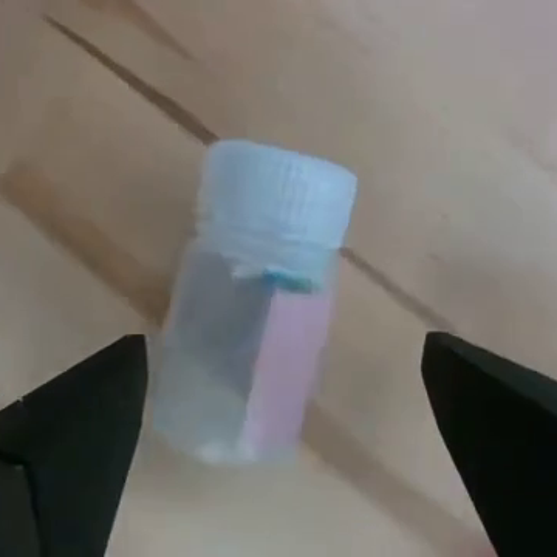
- Please tell me how far I should go up or down in the gripper's own frame to center on the white cap. Reply in plain English.
- Roughly 34 mm up.
- What is the lateral distance, with direction, from the gripper tips to the white cap? Reply in plain English.
- 4 mm to the left to line up with the white cap.
- Along the gripper's forward direction, how far do the fingertips have left to the white cap? Reply in plain English.
- 8 mm in the pointing direction.
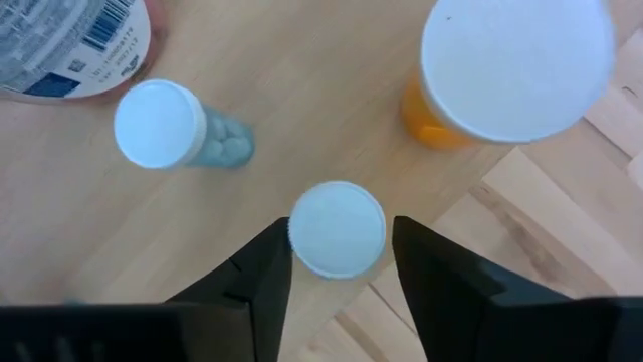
- Please tell me how far I should go up or down in the gripper's own frame to center on the pink bottle. Reply in plain English.
- Roughly 59 mm up.
- What is the lateral distance, with direction, from the gripper tips to the white cap at x=338, y=221? Reply in plain English.
- 5 mm to the left to line up with the white cap at x=338, y=221.
- Along the gripper's forward direction, how far do the fingertips have left to the pink bottle? Reply in plain English.
- 34 mm in the pointing direction.
